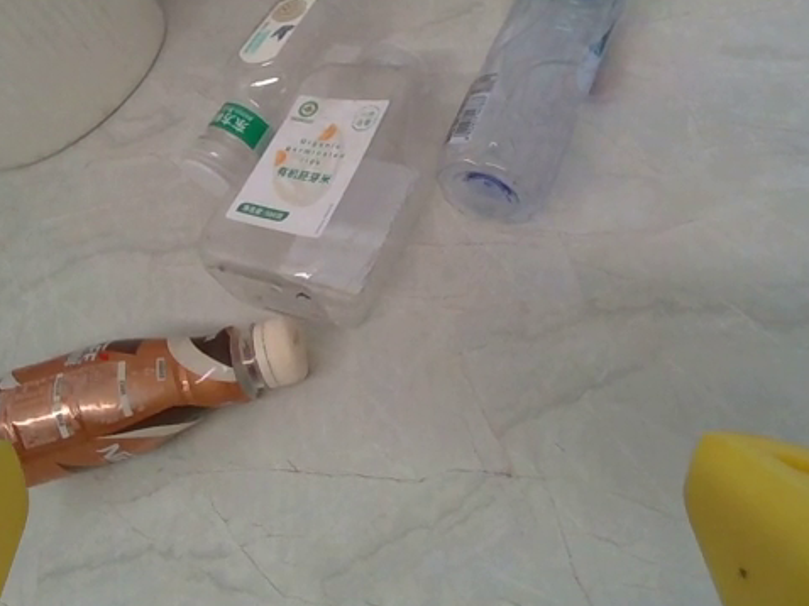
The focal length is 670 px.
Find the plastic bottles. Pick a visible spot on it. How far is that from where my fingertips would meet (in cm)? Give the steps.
Where the fingertips would meet: at (353, 471), depth ≈ 9.3 cm
Plastic bottles: at (317, 193), depth ≈ 32.7 cm
Ahead = object depth - fingertip depth = 32.7 - 9.3 = 23.4 cm
Right of the fingertips ≈ -1.4 cm
Down from the fingertips ≈ -4.8 cm
Straight-line distance = √(ahead² + right² + down²) = √(23.4² + (-1.4)² + (-4.8)²) = 23.9 cm
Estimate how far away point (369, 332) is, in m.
0.331
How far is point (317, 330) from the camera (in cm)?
34.4
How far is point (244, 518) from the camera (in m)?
0.299
